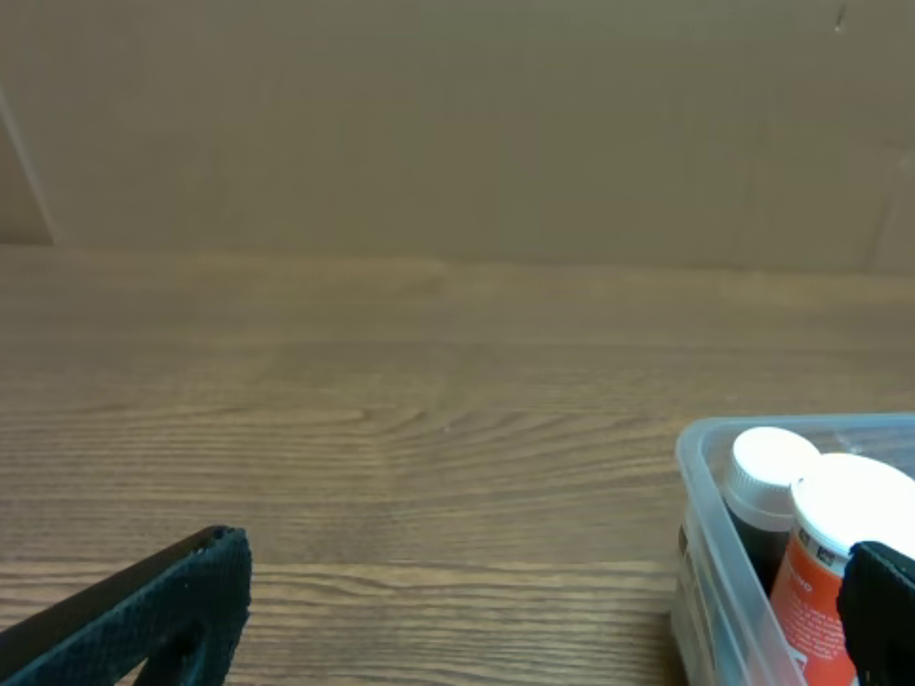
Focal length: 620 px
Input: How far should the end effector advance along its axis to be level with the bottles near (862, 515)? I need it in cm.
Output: 4.4 cm
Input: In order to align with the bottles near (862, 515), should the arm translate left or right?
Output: right
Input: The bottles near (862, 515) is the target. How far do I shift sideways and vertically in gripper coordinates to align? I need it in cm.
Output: right 7.7 cm, down 2.9 cm
